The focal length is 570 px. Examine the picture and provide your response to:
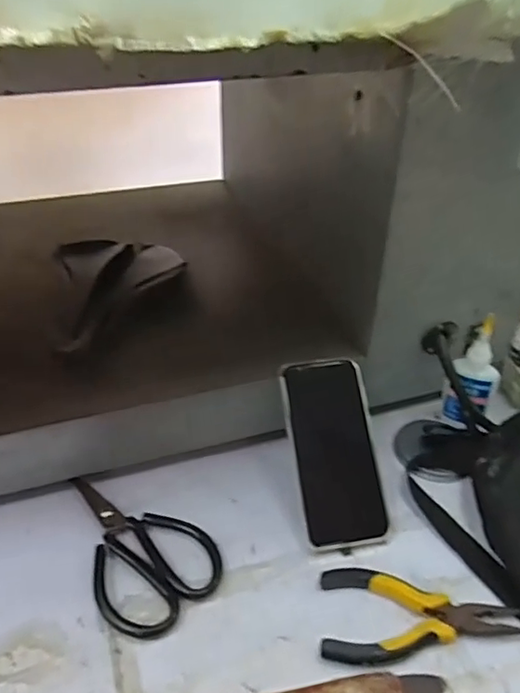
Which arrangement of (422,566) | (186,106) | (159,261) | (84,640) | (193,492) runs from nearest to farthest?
(84,640), (422,566), (193,492), (159,261), (186,106)

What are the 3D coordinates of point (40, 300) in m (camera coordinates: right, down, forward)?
(-0.238, -0.049, 0.613)

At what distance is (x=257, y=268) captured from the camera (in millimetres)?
734

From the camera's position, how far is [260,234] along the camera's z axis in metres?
0.77

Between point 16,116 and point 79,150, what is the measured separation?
0.10 metres

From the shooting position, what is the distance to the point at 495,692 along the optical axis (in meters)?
0.39

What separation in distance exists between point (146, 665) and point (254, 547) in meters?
0.12

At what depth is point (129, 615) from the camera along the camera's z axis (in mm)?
431

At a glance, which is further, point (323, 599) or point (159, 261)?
point (159, 261)

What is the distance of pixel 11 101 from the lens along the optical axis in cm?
86.3

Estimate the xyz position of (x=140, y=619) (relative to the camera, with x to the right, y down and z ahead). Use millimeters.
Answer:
(-90, 207, 429)

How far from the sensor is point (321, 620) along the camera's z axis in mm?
430

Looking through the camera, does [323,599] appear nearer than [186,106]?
Yes

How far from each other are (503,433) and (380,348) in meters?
0.14

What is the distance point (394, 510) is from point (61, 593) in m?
0.29

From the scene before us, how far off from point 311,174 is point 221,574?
409mm

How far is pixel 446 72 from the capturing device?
0.40m

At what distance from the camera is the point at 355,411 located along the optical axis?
517 millimetres

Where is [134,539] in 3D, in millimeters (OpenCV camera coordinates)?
(-105, 162, 473)

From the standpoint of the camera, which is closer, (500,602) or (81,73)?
(81,73)

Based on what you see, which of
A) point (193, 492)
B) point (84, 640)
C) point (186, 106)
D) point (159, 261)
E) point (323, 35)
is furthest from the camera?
point (186, 106)

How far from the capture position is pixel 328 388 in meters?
0.52

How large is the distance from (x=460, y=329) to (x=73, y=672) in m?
0.45
